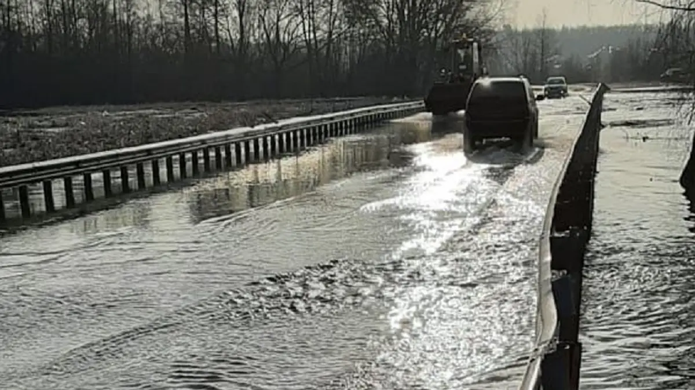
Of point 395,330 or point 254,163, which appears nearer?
point 395,330

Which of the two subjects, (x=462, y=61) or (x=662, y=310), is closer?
(x=662, y=310)

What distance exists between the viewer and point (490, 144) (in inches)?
1041

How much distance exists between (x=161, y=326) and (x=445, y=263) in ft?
11.9

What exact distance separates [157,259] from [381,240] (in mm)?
3030

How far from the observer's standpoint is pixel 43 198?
1983cm

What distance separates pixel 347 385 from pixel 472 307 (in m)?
2.31

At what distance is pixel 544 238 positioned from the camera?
6.85m

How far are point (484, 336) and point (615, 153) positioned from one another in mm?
17866

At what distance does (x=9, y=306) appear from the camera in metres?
9.41

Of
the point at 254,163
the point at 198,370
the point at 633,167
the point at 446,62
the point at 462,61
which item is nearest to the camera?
the point at 198,370

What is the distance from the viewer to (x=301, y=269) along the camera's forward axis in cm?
1059

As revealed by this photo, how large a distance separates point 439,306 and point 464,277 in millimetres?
1157

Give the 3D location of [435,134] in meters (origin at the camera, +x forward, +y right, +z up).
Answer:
(34.88, 3.53, 2.43)

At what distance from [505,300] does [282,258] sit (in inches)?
137

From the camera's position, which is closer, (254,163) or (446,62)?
(254,163)

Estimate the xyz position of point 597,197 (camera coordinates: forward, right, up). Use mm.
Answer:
(16078, 4599, -43)

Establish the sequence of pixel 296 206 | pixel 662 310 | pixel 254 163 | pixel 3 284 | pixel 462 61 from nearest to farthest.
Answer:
pixel 662 310, pixel 3 284, pixel 296 206, pixel 254 163, pixel 462 61

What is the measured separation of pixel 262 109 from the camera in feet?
204

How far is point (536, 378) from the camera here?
3494 millimetres

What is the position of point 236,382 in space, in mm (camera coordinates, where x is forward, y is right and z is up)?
(6863, -876, -1474)

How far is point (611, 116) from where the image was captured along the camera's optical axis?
143 feet

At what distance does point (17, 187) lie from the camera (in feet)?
56.5
